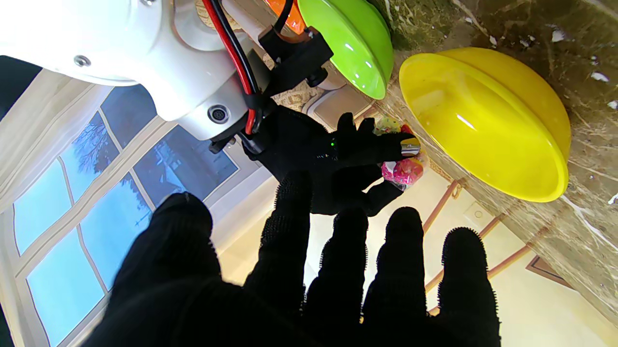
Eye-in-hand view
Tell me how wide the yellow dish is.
121 mm.
